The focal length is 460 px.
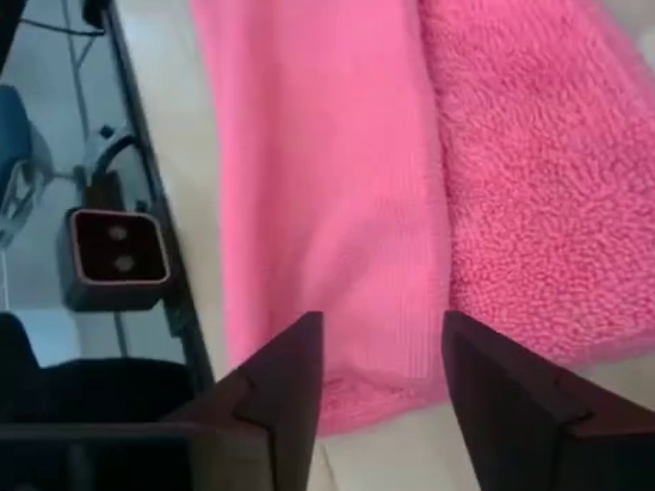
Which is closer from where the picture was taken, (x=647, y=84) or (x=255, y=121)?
(x=647, y=84)

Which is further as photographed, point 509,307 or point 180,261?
point 180,261

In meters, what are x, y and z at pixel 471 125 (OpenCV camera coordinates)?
(0.045, -0.038, 0.140)

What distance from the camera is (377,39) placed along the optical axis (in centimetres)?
16.4

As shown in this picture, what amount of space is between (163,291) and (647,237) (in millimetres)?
209

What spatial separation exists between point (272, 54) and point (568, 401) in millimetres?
180

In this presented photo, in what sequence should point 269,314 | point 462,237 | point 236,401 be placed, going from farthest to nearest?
point 269,314 > point 462,237 > point 236,401

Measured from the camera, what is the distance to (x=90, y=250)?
22.0cm

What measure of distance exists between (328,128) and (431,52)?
0.046m

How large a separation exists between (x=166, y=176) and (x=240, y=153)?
0.105m

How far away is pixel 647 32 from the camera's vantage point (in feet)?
0.363

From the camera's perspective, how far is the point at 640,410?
6.1 centimetres

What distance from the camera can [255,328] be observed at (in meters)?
0.174

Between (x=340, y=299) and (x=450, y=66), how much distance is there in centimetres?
8.7

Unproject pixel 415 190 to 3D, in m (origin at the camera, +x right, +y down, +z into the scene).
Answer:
(0.029, -0.018, 0.146)

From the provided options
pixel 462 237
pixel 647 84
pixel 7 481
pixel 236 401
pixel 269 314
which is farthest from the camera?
pixel 269 314

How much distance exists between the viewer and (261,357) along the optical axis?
8.0cm

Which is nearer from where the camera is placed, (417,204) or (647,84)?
(647,84)

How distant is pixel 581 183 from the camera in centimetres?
11.8

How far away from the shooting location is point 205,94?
0.824ft

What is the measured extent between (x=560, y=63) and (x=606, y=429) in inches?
4.16

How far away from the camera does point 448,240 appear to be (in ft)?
0.456

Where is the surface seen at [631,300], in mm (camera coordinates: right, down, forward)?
(75, 14, 108)
